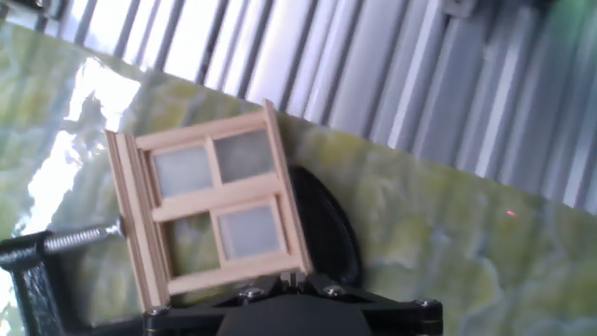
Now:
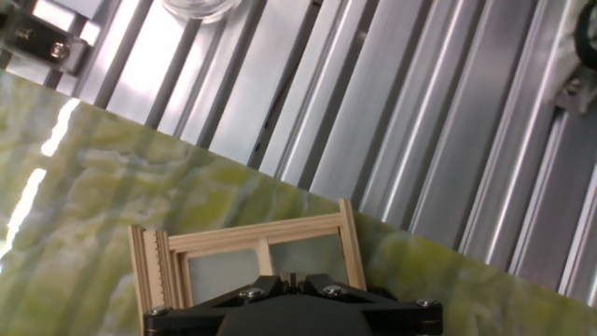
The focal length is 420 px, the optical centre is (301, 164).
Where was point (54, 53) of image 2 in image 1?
[39, 2]
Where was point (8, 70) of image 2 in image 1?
[7, 20]
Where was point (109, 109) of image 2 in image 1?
[85, 46]
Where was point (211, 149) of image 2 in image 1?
[165, 71]
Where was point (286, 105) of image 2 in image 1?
[224, 31]
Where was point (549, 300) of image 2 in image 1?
[443, 173]
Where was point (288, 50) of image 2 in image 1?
out of view
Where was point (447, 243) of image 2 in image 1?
[358, 133]
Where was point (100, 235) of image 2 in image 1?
[87, 143]
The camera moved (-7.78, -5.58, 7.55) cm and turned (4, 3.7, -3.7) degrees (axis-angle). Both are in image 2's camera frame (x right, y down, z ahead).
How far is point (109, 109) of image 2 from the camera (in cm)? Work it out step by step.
In image 1: (85, 46)
Lens distortion: small
Without the rotation = (85, 46) rotated by (-4, -3.7, 3.7) degrees = (61, 59)
Parallax in y = 59 - 109 = -50 px
Pixels from centre = 59 - 164 = -105 px
Depth = (focal length * move down - pixels from centre * move ahead) / parallax = (420 * (-5.58) - (-105) * 7.55) / (-50) = (-2343.6 - (-792.75)) / (-50) = -1550.85 / (-50) = 31.0 cm
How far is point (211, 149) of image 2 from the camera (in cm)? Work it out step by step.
In image 1: (165, 71)
Lens distortion: small
Without the rotation = (165, 71) rotated by (-4, -3.7, 3.7) degrees = (142, 90)
Parallax in x = 142 - 211 = -69 px
Pixels from centre = 142 - 301 = -159 px
Depth = (focal length * move right - pixels from centre * move ahead) / parallax = (420 * (-7.78) - (-159) * 7.55) / (-69) = (-3267.6 - (-1200.45)) / (-69) = -2067.15 / (-69) = 30.0 cm
